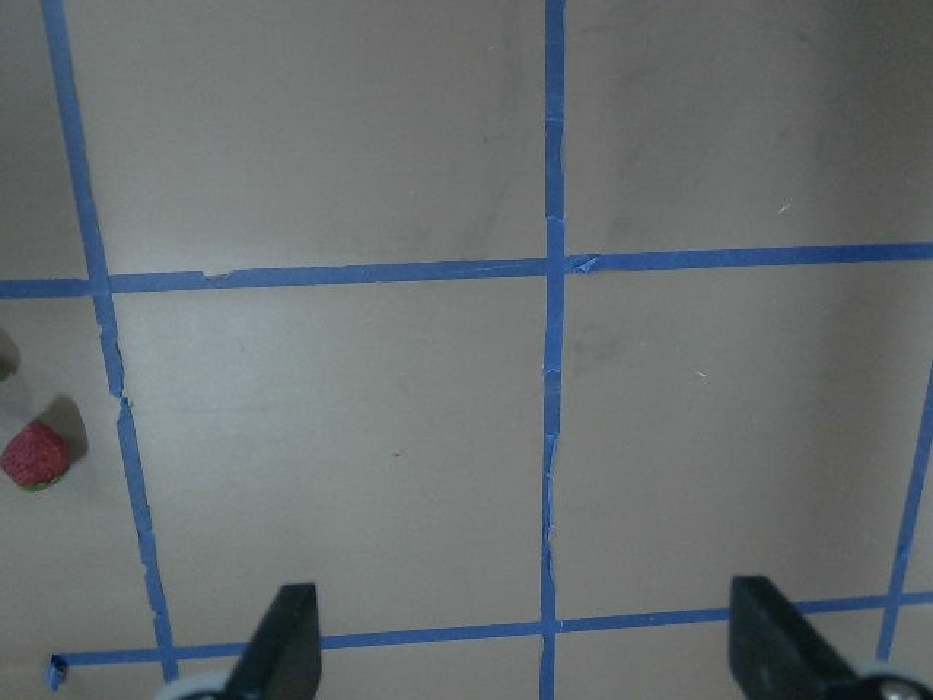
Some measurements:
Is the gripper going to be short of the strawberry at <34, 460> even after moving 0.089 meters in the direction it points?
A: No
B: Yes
B
